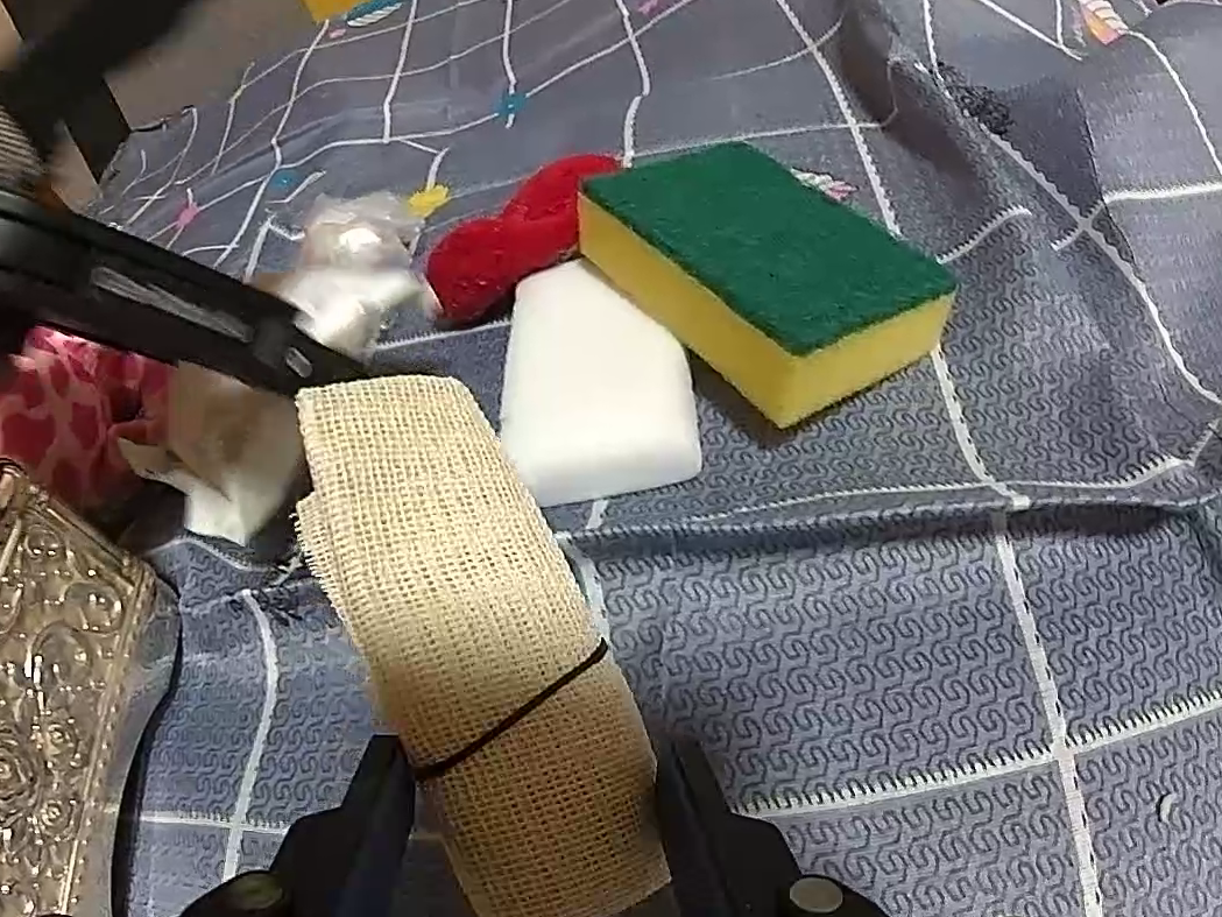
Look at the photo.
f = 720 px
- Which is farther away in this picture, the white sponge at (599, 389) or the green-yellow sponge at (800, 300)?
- the white sponge
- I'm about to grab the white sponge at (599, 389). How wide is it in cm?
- 5.6 cm
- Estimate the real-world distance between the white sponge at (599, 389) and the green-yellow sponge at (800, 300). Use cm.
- 6.4 cm
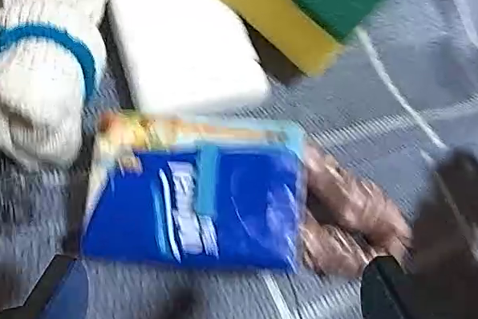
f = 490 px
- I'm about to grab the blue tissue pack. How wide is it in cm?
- 5.1 cm
